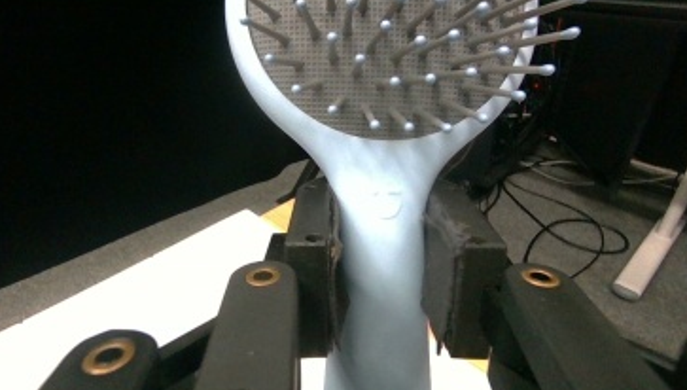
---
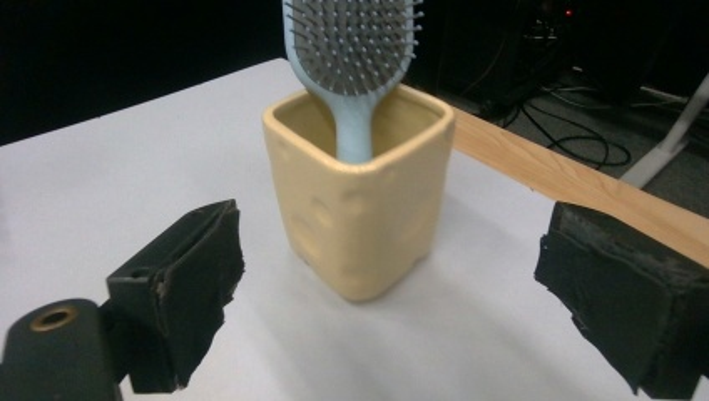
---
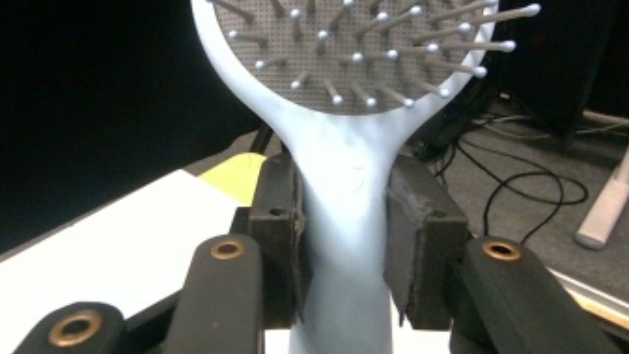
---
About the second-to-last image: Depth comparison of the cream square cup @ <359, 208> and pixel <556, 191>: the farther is pixel <556, 191>.
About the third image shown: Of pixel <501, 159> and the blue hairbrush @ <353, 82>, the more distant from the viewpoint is pixel <501, 159>.
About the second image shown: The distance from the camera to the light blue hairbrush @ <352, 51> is nineteen centimetres.
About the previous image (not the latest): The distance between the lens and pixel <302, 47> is nineteen centimetres.
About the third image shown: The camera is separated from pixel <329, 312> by nine centimetres.
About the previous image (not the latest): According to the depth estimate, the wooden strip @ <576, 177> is thirty-five centimetres from the camera.
